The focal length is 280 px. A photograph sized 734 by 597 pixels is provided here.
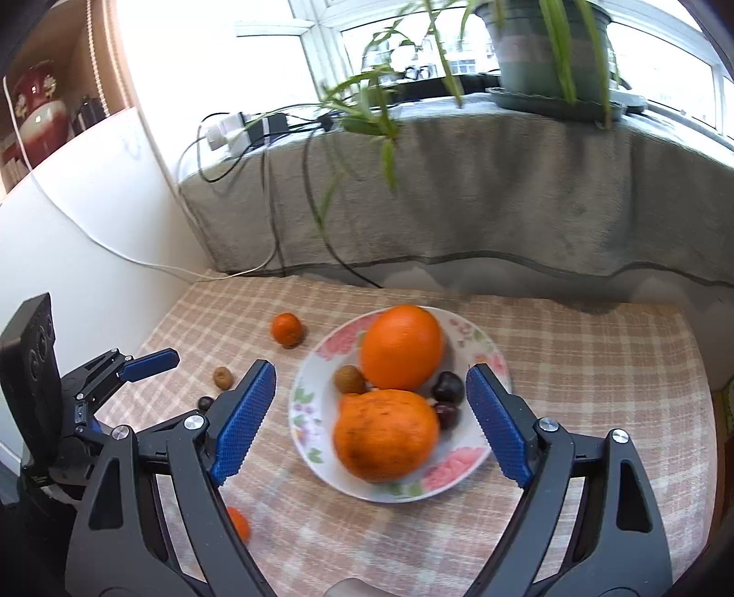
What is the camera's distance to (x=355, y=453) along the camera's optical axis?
5.82 inches

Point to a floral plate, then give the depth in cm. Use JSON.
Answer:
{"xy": [459, 464], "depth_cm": 15.6}

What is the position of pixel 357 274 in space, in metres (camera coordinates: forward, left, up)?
(0.381, 0.016, 0.020)

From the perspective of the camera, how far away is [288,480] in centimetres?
19.7

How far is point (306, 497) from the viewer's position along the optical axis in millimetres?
182

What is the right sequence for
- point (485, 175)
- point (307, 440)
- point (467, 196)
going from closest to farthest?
point (307, 440), point (485, 175), point (467, 196)

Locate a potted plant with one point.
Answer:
(551, 51)

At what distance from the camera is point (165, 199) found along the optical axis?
41.8 cm

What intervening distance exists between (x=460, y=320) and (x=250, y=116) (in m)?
0.433

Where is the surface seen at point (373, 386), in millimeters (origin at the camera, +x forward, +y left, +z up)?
(219, -4, -78)

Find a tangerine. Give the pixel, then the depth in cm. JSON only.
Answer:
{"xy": [287, 329], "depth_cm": 30.4}

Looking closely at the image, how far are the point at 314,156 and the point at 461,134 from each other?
0.525 feet

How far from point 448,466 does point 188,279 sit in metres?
0.551

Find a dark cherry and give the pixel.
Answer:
[205, 403]

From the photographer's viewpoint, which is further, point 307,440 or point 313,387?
point 313,387

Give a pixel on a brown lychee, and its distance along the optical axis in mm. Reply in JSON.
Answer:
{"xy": [223, 378], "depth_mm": 286}

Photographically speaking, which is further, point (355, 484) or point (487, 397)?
point (355, 484)

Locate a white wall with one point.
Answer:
(92,221)

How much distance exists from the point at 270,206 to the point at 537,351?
0.367 metres

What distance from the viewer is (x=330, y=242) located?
36.8 cm

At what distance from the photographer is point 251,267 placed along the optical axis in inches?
19.28

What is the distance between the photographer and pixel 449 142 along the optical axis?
0.738 ft

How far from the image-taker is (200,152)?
17.19 inches
